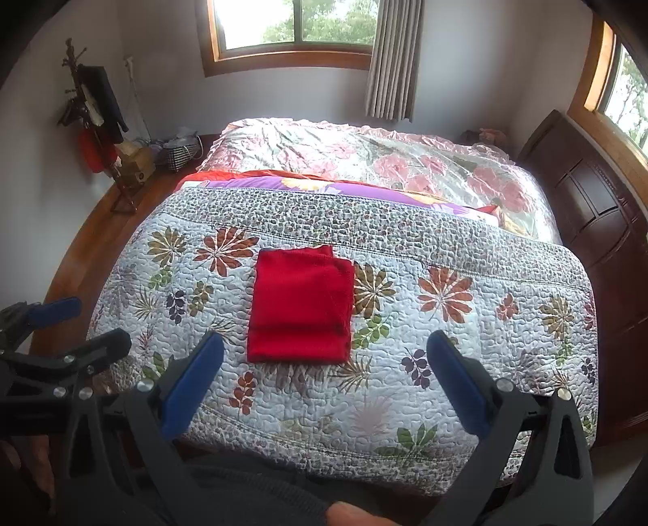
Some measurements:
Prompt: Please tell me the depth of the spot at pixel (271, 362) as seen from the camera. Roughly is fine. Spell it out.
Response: twenty inches

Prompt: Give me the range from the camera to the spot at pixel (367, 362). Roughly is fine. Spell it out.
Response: nineteen inches

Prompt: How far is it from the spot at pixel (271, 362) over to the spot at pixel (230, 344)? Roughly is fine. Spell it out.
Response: four inches

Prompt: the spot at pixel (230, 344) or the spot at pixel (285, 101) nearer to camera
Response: the spot at pixel (230, 344)

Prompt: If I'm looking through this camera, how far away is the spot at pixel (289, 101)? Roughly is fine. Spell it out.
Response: sixty-nine inches

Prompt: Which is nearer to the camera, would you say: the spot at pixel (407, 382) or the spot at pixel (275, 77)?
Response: the spot at pixel (407, 382)

